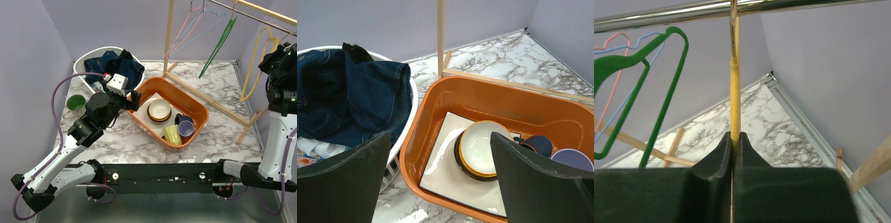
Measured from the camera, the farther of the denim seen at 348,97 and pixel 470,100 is pixel 470,100.
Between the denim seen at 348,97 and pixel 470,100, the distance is twenty-eight centimetres.
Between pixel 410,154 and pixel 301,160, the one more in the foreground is pixel 410,154.
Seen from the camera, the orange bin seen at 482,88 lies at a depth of forty-four centimetres.
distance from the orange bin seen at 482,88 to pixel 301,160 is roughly forty-five centimetres
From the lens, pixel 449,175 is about forty-two centimetres away.
